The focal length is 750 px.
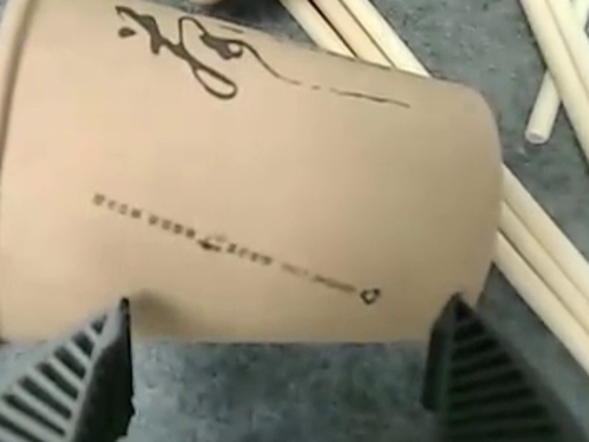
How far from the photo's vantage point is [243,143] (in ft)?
0.404

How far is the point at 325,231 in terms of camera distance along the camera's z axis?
0.421 ft

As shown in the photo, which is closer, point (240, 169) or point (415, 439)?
point (240, 169)

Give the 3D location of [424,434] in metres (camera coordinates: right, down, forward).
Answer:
(0.028, 0.047, 0.172)

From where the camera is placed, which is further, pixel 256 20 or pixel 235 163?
pixel 256 20

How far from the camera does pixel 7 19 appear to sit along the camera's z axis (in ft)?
0.378

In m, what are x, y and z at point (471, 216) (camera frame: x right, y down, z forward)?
(0.031, -0.001, 0.137)

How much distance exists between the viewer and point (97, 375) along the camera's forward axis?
0.100 m

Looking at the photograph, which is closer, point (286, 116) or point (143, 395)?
point (286, 116)

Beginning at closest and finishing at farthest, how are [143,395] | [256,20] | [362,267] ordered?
1. [362,267]
2. [143,395]
3. [256,20]

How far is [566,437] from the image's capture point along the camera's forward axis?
0.095 meters

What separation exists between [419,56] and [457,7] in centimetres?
1.8

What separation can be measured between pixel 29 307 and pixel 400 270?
0.209ft

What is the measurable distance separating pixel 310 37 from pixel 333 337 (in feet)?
0.292

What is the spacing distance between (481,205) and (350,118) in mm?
28

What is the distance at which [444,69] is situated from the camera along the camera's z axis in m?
0.201

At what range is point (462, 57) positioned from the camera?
0.202 m

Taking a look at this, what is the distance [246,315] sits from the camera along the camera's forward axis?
13.3cm

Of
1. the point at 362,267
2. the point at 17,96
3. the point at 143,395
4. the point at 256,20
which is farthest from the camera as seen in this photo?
the point at 256,20

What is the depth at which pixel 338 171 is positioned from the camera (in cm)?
12.8

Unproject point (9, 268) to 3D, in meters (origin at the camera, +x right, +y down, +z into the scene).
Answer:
(-0.045, 0.008, 0.117)

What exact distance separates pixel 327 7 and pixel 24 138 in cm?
10.9

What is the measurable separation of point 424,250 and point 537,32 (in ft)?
0.319
